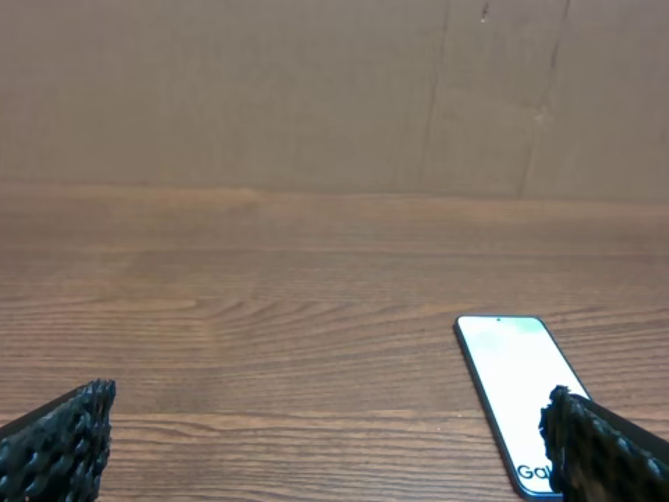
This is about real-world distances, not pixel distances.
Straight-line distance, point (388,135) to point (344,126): 5.7 cm.
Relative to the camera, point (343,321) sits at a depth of 38.1 cm.
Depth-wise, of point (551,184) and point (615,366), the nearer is point (615,366).
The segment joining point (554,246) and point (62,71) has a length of 59.9 cm.
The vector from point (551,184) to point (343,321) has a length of 40.7 cm.
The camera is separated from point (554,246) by 51.3 cm.
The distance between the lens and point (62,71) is 52.0 cm.
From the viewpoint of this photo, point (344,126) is 56.8 cm away.
